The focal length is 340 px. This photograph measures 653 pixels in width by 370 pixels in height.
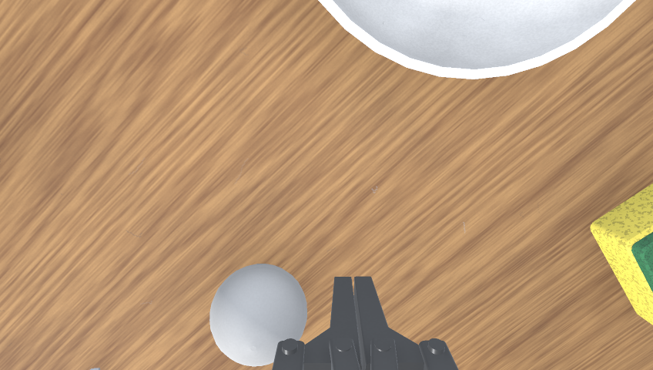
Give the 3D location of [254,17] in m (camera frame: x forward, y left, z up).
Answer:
(0.138, 0.029, 0.067)

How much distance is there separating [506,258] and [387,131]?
9.5cm

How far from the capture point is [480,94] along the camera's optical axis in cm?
15.3

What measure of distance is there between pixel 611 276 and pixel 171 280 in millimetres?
234

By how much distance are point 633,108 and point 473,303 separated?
121 millimetres

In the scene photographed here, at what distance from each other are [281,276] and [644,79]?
0.186 m

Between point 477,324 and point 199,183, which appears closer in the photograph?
point 199,183

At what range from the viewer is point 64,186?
0.502 feet

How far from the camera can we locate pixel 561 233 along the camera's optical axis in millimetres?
178

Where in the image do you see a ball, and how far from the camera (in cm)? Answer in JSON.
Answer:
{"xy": [257, 313], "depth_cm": 13.5}

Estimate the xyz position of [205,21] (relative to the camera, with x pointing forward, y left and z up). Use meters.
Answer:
(0.137, 0.048, 0.065)

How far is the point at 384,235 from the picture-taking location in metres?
0.171

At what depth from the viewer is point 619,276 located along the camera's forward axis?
0.182 metres

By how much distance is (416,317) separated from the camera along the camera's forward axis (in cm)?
18.8

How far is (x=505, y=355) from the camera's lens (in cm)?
20.0

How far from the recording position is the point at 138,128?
0.148 m

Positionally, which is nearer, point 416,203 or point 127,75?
point 127,75
